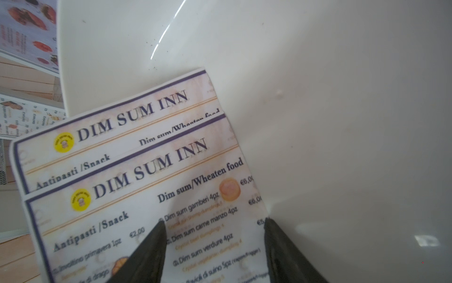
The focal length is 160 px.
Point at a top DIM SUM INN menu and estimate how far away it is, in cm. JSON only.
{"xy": [109, 220], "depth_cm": 9.8}
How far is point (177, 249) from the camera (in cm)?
9.5
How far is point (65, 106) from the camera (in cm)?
11.7
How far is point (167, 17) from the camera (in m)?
0.13
